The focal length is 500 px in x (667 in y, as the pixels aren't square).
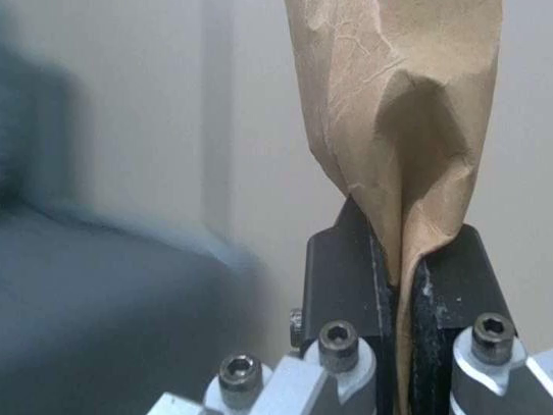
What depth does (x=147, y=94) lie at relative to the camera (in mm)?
1128

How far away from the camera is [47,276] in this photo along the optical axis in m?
0.787

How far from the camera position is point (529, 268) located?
2.269ft

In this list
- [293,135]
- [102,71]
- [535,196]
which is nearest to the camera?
[535,196]

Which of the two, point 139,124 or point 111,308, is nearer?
point 111,308

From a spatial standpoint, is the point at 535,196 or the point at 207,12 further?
the point at 207,12

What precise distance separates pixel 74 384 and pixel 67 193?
26.70 inches

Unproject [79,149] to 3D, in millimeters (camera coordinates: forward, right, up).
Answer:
(1265, -466, 104)

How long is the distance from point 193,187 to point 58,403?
516 millimetres

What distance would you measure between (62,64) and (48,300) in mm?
707

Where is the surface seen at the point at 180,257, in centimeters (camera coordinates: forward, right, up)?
(91.2, -16.7, -6.7)

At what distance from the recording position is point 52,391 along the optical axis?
0.606 m

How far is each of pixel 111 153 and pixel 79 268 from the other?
0.435 m

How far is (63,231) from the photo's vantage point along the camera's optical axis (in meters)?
1.025

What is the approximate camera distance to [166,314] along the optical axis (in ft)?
2.497

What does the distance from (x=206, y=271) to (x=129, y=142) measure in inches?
16.62

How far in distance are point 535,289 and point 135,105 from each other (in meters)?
0.870

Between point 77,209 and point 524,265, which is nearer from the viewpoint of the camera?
point 524,265

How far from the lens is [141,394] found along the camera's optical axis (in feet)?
2.347

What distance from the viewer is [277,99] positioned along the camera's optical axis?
0.932m

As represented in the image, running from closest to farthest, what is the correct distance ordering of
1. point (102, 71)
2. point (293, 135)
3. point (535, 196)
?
1. point (535, 196)
2. point (293, 135)
3. point (102, 71)

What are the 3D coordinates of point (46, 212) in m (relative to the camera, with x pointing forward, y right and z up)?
(1.166, -0.498, -0.009)

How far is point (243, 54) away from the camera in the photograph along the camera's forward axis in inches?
38.02
